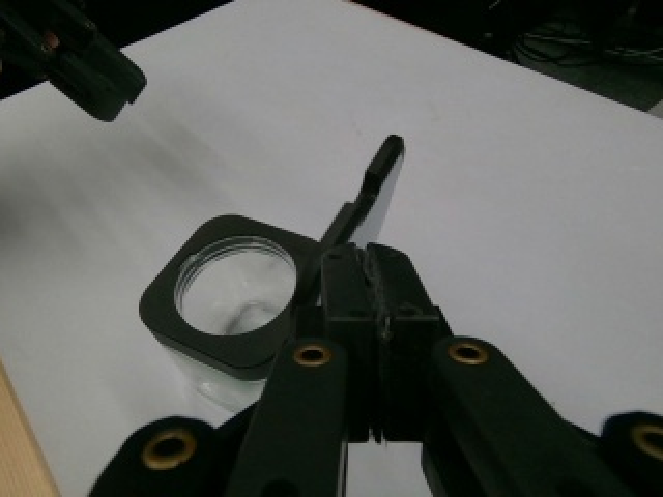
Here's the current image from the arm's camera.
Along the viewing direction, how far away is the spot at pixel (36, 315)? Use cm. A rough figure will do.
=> Approx. 30cm.
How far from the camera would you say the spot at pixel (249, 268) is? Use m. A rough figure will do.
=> Approx. 0.24m.
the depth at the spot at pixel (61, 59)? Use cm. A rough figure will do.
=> Approx. 26cm.
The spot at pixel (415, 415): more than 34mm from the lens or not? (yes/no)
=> Yes.
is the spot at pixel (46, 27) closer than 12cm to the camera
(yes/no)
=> No.
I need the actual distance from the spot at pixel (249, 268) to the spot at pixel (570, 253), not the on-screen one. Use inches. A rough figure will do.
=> Approx. 9in.
